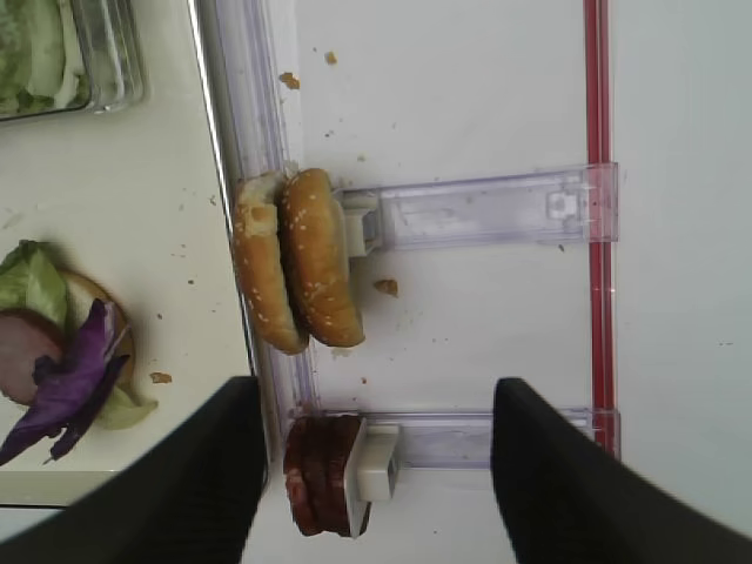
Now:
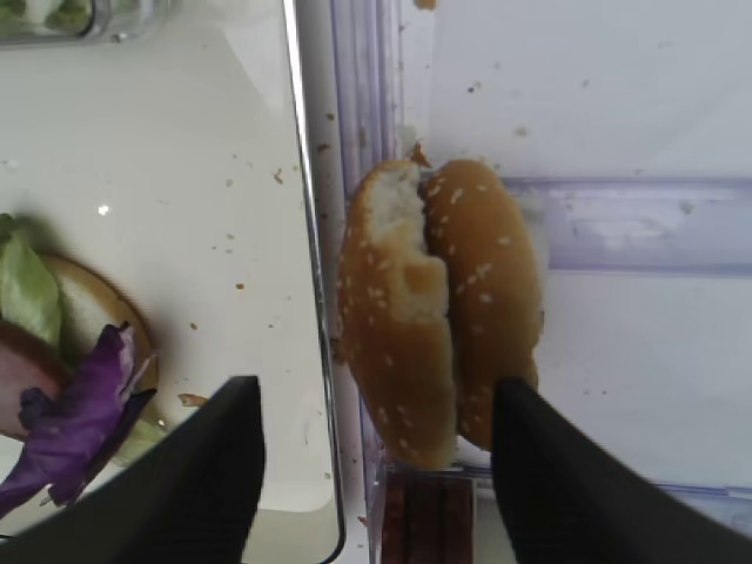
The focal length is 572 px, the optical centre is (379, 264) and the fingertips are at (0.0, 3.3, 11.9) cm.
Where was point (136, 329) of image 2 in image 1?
[118, 315]
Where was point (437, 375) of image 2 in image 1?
[270, 265]
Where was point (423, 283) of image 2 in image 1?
[262, 216]
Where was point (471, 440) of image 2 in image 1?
[317, 335]
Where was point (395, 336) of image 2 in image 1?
[247, 246]
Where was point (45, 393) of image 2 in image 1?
[52, 358]
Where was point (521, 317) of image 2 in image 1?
[323, 237]
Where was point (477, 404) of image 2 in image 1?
[308, 298]
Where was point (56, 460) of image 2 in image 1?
[57, 405]
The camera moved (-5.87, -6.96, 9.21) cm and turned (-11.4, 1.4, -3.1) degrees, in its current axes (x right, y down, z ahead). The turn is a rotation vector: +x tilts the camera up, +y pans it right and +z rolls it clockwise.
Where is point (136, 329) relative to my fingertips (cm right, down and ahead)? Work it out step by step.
Same point in image 1: (118, 315)
Lens distortion: small
Corrected for the turn = (118, 315) rotated by (11.4, -1.4, 3.1) degrees = (100, 186)
Shift in y = 186 - 329 = -143 px
Pixels from centre = 186 - 264 = -78 px
Depth = (focal length × move down - pixels from centre × move ahead) / shift = (572 × (-6.96) - (-78) × 9.21) / (-143) = (-3981.12 - (-718.38)) / (-143) = -3262.74 / (-143) = 22.8 cm
Right of the camera = (x - centre x) × depth / focal length = (136 - 379) × 22.8 / 572 = -9.7 cm
Down from the camera = (y - centre y) × depth / focal length = (329 - 264) × 22.8 / 572 = 2.6 cm
From the fingertips = (right, down, depth) - fingertips = (-9.7, 2.6, 22.8) - (0.0, 3.3, 11.9) = (-9.7, -0.7, 10.9) cm
Between the fingers? no
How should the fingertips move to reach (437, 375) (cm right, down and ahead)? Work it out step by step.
Same point in image 1: (270, 265)
Lens distortion: small
Corrected for the turn = (270, 265) rotated by (11.4, -1.4, 3.1) degrees = (256, 143)
Shift in y = 143 - 375 = -232 px
Pixels from centre = 143 - 264 = -121 px
Depth = (focal length × move down - pixels from centre × move ahead) / shift = (572 × (-6.96) - (-121) × 9.21) / (-232) = (-3981.12 - (-1114.41)) / (-232) = -2866.71 / (-232) = 12.4 cm
Right of the camera = (x - centre x) × depth / focal length = (437 - 379) × 12.4 / 572 = 1.3 cm
Down from the camera = (y - centre y) × depth / focal length = (375 - 264) × 12.4 / 572 = 2.4 cm
From the fingertips = (right, down, depth) - fingertips = (1.3, 2.4, 12.4) - (0.0, 3.3, 11.9) = (1.3, -0.9, 0.5) cm
Between the fingers? maybe
